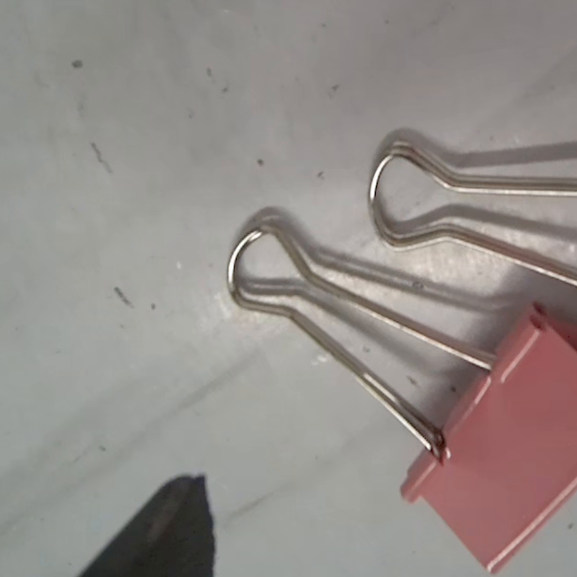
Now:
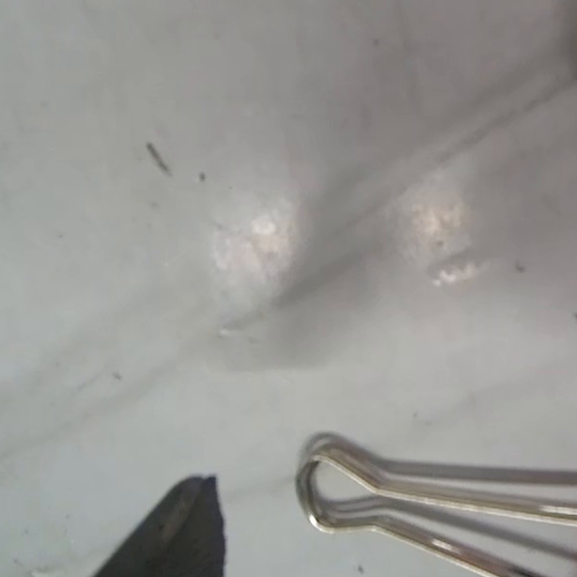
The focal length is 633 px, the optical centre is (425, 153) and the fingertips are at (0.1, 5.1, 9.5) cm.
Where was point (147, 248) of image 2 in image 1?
[119, 355]
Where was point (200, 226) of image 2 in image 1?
[154, 337]
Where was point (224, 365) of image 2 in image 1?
[179, 433]
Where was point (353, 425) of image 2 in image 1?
[274, 469]
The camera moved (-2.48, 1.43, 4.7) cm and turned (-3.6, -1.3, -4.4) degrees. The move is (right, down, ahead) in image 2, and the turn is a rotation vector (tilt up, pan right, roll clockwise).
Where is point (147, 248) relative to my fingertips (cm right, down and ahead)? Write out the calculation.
Match in image 1: (119, 355)
Lens distortion: small, but non-square pixels can throw off triangulation
Estimated depth ≈ 9.7 cm
Right of the camera = (x - centre x) · depth / focal length = (147 - 425) · 9.7 / 633 = -4.3 cm
Down from the camera = (y - centre y) · depth / focal length = (248 - 153) · 9.7 / 633 = 1.5 cm
Offset = (right, down, depth) - fingertips = (-4.3, 1.5, 9.7) - (0.1, 5.1, 9.5) = (-4.4, -3.6, 0.2) cm
Is that point where the fingertips would close? no
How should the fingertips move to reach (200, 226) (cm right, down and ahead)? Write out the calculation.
Match in image 1: (154, 337)
Lens distortion: small, but non-square pixels can throw off triangulation
Estimated depth ≈ 9.4 cm
Right of the camera = (x - centre x) · depth / focal length = (200 - 425) · 9.4 / 633 = -3.3 cm
Down from the camera = (y - centre y) · depth / focal length = (226 - 153) · 9.4 / 633 = 1.1 cm
Offset = (right, down, depth) - fingertips = (-3.3, 1.1, 9.4) - (0.1, 5.1, 9.5) = (-3.4, -4.0, -0.1) cm
Is that point where the fingertips would close? no
